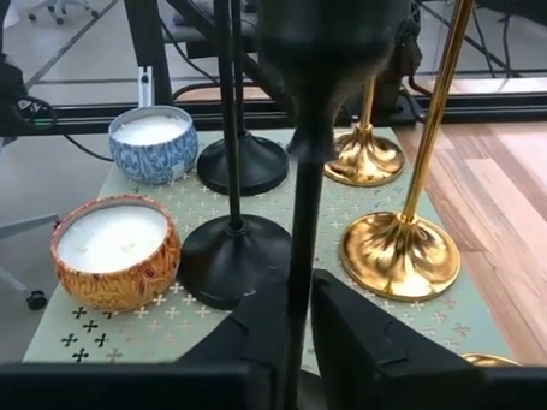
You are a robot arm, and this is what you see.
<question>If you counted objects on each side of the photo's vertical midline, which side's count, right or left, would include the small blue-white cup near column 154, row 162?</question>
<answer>left</answer>
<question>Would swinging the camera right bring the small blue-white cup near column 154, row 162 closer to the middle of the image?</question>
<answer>no</answer>
